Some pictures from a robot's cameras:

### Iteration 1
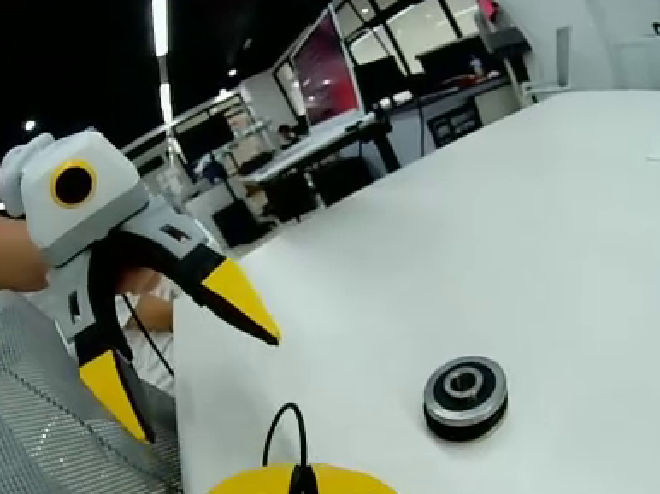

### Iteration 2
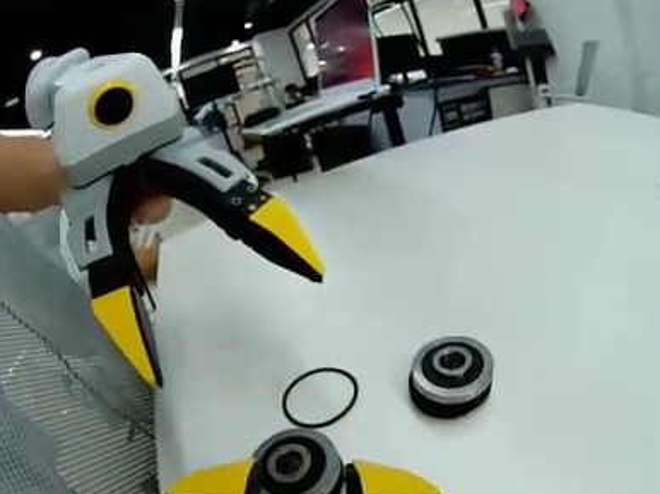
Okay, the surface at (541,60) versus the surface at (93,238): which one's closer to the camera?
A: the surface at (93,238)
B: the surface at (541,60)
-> A
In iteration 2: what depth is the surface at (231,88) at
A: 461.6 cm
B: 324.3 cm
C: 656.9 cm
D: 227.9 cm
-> B
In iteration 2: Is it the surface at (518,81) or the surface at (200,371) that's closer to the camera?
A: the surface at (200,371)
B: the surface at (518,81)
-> A
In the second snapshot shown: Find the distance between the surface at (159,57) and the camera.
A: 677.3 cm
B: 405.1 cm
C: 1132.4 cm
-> B
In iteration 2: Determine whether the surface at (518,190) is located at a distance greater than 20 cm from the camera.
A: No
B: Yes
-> B
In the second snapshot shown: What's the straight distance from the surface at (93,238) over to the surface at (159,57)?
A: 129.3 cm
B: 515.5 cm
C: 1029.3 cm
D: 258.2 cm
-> B
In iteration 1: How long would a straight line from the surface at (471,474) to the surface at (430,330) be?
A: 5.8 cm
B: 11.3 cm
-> B
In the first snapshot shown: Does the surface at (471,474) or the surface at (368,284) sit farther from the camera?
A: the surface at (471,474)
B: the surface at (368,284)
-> B
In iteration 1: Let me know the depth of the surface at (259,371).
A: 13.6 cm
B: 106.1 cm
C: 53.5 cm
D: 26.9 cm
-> D
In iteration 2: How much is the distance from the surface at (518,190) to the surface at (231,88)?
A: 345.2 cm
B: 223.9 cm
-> A
